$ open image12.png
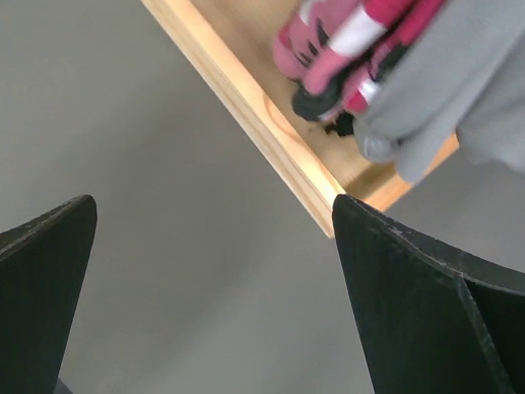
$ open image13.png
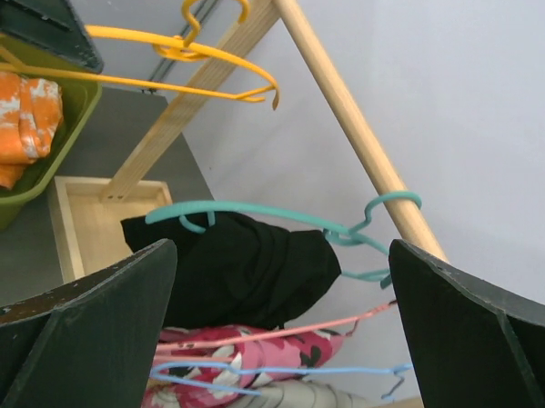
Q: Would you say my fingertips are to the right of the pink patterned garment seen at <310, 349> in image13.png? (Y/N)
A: N.
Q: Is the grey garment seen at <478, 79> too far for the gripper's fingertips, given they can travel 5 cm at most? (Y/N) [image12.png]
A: Y.
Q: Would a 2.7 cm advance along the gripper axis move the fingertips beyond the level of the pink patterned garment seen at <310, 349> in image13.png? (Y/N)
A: N.
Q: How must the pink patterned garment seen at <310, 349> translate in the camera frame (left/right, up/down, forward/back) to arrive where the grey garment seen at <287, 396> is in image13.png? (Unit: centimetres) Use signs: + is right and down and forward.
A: [-2.9, +1.8, -8.0]
